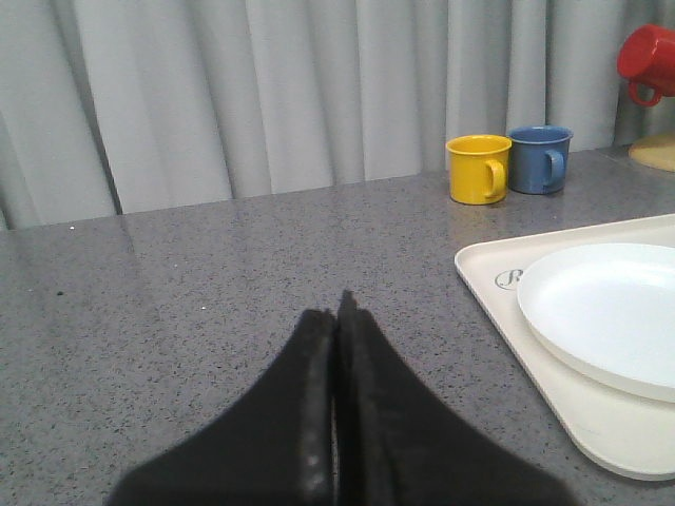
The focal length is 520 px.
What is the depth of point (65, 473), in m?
0.319
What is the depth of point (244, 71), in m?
0.680
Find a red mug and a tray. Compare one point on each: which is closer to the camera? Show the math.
Red mug: at (645, 62), depth ~ 62.7 cm
Tray: at (624, 431), depth ~ 30.4 cm
Compare the depths: 30.4 < 62.7
Closer to the camera: tray
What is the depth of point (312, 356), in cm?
9.6
